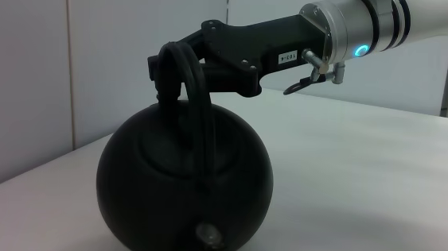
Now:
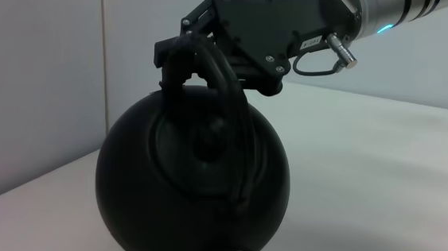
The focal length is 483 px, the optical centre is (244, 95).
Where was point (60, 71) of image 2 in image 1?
[24, 77]
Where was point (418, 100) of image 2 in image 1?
[385, 104]
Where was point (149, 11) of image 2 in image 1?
[117, 17]
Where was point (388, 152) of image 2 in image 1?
[353, 154]
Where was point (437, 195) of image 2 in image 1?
[398, 194]
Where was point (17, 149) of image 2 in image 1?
out of view
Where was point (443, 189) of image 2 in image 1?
[404, 188]
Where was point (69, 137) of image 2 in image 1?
[34, 144]
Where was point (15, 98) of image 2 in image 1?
out of view
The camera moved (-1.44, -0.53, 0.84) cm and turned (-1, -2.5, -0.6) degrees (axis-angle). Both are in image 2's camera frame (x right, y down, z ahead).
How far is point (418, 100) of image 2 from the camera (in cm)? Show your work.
Same point in image 1: (385, 104)
Lens distortion: small
Without the rotation = (385, 104) rotated by (1, 2.5, 0.6) degrees = (408, 97)
Parallax in x = 408 - 418 = -10 px
Pixels from centre = 408 - 244 = 164 px
Depth = (focal length · move right - pixels from centre · move ahead) / parallax = (483 · (-1.44) - 164 · 0.84) / (-10) = (-695.52 - 137.76) / (-10) = -833.28 / (-10) = 83.3 cm
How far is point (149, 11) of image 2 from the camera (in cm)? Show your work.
Same point in image 1: (117, 17)
Lens distortion: small
Without the rotation = (117, 17) rotated by (1, 2.5, 0.6) degrees = (140, 8)
Parallax in x = 140 - 149 = -9 px, too small to triangulate
Depth by eye ≈ 62.9 cm
